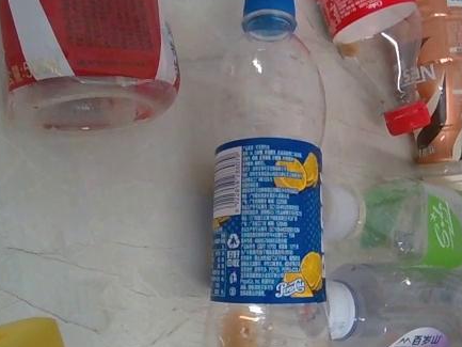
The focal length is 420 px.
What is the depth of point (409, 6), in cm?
27.9
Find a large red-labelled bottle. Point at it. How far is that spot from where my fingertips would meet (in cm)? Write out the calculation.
Where the fingertips would meet: at (271, 339), depth ~ 9.3 cm
Large red-labelled bottle: at (82, 9), depth ~ 15.2 cm
Forward = object depth - fingertip depth = 15.2 - 9.3 = 5.9 cm
Right of the fingertips ~ -6.8 cm
Down from the fingertips ~ -9.8 cm
Total distance = sqrt(forward**2 + right**2 + down**2) = sqrt(5.9**2 + (-6.8)**2 + (-9.8)**2) = 13.3 cm
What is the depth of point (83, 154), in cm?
20.5
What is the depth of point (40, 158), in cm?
19.4
